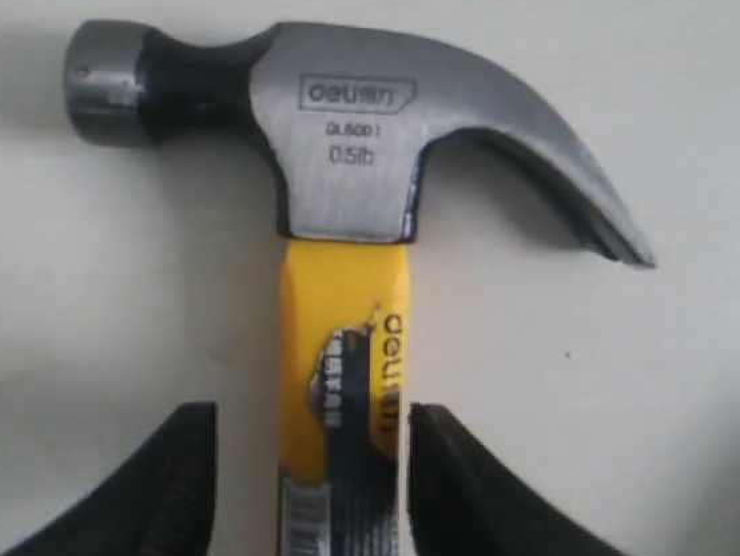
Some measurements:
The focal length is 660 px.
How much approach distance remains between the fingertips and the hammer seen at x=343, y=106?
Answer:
Close to 1.7 centimeters.
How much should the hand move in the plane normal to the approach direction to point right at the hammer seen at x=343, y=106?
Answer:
It's 0.4 centimeters to the right and 5.9 centimeters up.
